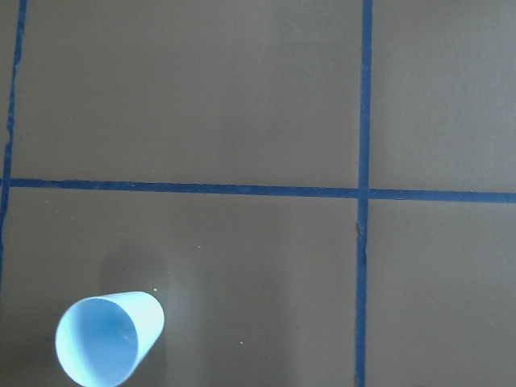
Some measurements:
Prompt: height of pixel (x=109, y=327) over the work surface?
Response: Its height is 1.7 cm.

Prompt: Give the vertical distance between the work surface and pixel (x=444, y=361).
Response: It's 0.0 cm up.

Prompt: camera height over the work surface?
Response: The camera is at 38.8 cm.

